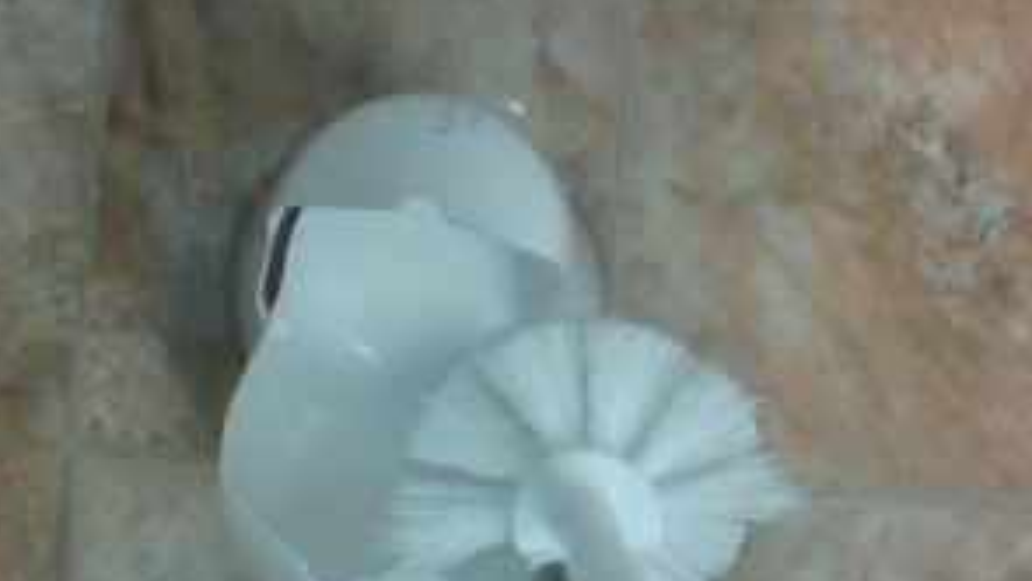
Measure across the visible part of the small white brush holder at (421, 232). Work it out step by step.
Physical span ≈ 15.0 cm
Edge pixels: (260, 575), (503, 122)
Span in pixels = √((503 − 260)² + (575 − 122)²) = 514 px
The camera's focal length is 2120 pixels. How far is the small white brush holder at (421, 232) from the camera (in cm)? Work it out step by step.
Depth = focal length × physical span ÷ span in pixels = 2120 × 15.0 ÷ 514 = 61.9 cm
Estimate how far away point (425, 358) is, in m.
0.653
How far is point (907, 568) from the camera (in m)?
0.754
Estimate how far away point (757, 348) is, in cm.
76.6
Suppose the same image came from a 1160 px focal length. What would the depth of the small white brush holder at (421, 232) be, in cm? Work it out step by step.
Depth = focal length × physical span ÷ span in pixels = 1160 × 15.0 ÷ 514 = 33.9 cm
